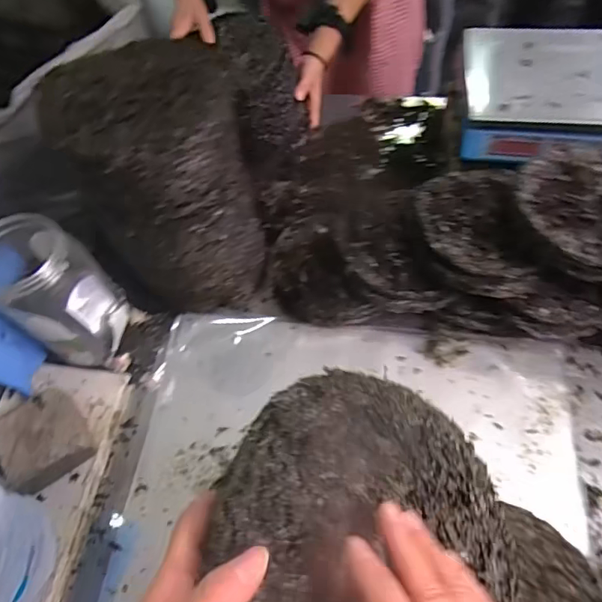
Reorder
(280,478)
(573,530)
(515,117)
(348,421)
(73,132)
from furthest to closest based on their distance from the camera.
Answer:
(515,117)
(573,530)
(73,132)
(348,421)
(280,478)

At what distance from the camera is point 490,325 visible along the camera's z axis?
705 mm

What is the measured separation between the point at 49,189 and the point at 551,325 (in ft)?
2.715

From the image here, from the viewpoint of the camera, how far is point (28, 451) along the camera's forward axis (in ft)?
2.007

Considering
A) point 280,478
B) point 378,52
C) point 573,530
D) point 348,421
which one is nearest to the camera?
point 280,478

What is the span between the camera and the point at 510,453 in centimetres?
63.0

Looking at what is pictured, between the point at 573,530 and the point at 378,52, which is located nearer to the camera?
the point at 573,530

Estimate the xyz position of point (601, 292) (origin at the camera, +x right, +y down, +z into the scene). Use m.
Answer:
(0.392, -0.011, 0.630)

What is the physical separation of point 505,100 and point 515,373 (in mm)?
401

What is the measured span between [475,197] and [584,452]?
14.43 inches

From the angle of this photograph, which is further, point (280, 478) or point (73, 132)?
point (73, 132)

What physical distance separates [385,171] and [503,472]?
550 millimetres

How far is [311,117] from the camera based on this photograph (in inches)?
34.69

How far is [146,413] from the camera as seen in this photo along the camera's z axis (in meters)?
0.687

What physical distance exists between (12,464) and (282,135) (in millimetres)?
625

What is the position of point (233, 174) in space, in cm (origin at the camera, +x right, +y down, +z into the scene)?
(-8.1, -15.2, 58.3)

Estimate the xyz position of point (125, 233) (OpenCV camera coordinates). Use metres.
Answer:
(-0.206, -0.080, 0.567)

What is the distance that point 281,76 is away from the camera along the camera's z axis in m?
0.746

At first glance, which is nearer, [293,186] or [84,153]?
[84,153]

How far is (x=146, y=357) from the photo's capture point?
28.87 inches

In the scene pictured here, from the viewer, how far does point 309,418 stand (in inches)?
11.24

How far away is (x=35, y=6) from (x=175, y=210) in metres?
0.389

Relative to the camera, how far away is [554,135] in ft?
2.303
